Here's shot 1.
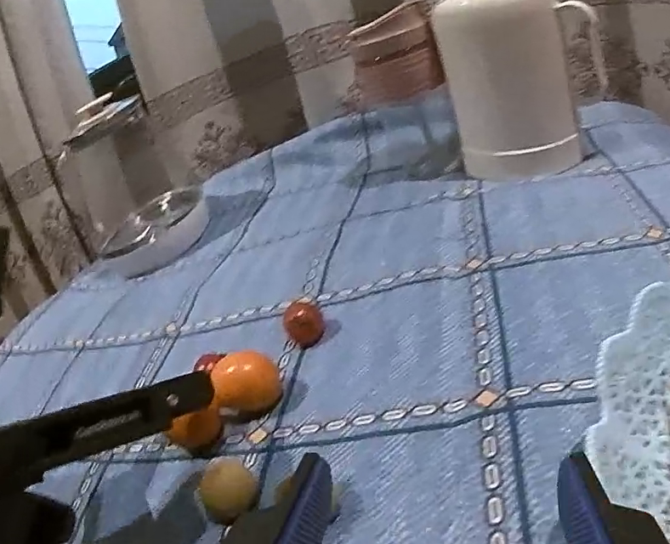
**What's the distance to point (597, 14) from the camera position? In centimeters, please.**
58.7 cm

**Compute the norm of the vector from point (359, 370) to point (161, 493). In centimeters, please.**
13.5 cm

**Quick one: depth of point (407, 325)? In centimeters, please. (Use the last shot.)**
31.4 cm

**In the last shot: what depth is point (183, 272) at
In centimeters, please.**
52.6 cm

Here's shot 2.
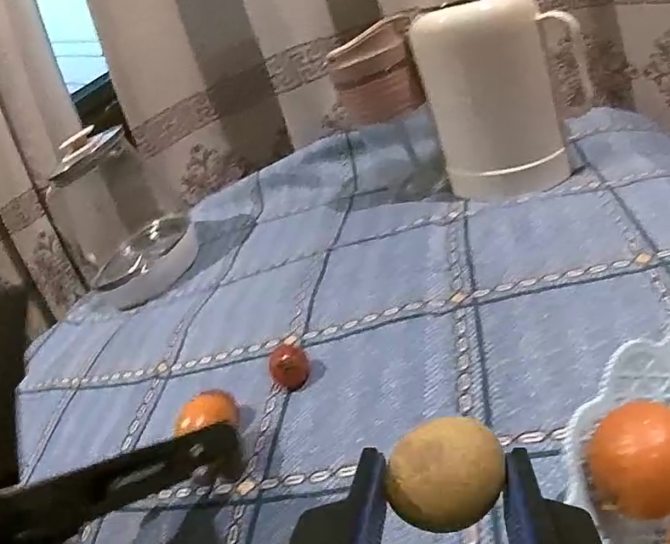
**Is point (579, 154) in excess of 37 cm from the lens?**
yes

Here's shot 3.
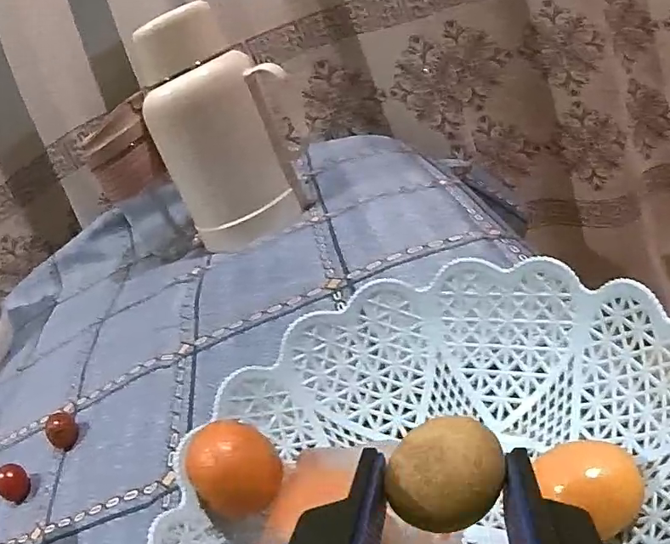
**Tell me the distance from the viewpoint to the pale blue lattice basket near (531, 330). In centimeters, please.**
22.0 cm

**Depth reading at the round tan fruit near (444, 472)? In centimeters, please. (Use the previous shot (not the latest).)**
10.3 cm

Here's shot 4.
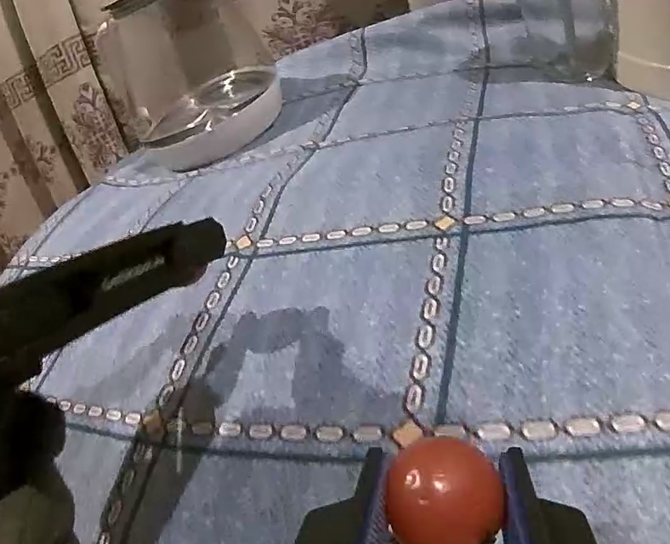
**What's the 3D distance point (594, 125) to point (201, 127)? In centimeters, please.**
35.3 cm

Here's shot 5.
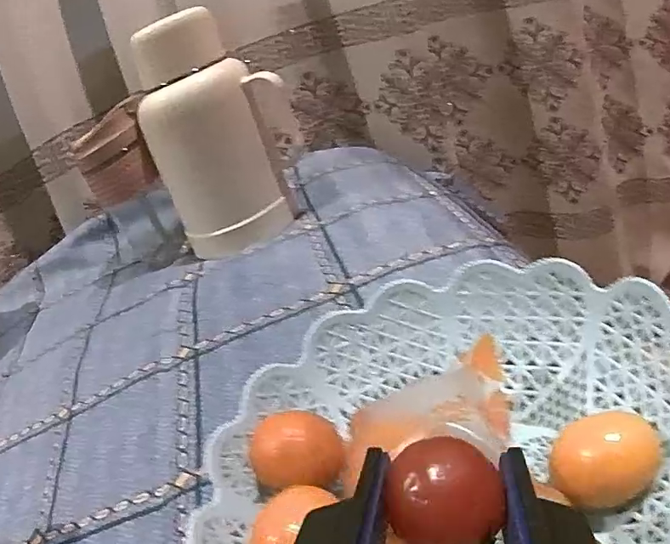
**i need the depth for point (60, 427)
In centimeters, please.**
37.0 cm

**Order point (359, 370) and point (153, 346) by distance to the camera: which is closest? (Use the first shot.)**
point (359, 370)

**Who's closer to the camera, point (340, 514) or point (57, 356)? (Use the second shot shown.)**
point (340, 514)

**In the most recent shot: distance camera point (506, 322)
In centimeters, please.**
24.6 cm

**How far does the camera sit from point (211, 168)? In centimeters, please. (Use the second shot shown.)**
75.4 cm

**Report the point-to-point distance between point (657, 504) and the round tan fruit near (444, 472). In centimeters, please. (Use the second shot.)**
8.2 cm

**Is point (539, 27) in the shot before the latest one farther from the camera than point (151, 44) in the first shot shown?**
no

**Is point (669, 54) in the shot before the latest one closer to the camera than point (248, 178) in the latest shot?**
yes

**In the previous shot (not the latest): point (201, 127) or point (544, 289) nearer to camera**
point (544, 289)

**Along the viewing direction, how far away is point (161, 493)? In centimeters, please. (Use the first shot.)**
26.3 cm

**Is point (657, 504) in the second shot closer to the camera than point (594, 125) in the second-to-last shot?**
yes

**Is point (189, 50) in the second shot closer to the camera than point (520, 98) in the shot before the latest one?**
no

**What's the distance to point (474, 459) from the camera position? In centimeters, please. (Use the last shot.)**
10.4 cm

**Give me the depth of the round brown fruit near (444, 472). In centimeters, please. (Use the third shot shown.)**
10.3 cm

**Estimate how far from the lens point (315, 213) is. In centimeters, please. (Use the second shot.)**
59.3 cm

